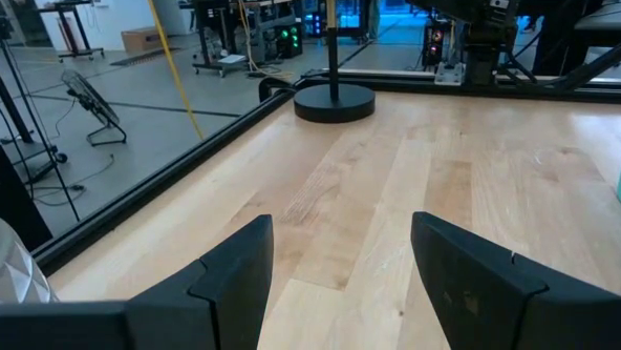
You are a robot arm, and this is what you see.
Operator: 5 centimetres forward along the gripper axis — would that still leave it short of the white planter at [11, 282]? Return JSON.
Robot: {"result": false}
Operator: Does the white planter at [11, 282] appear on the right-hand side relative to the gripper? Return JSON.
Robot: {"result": false}
